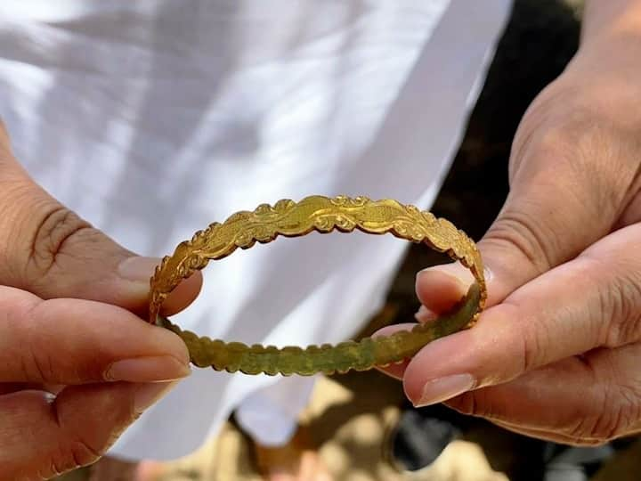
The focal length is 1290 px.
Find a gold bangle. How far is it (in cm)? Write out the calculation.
Position in the image: (302, 225)
Edge pixels: (150, 295), (481, 268)
Size in the image = √((481 - 150)² + (295 - 268)²) = 332 px
True size ≈ 6.4 cm
Depth = focal length × true size / size in the image = 1290 × 6.4 / 332 = 24.9 cm
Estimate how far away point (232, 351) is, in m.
0.292
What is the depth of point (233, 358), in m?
0.290
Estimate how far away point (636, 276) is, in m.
0.272
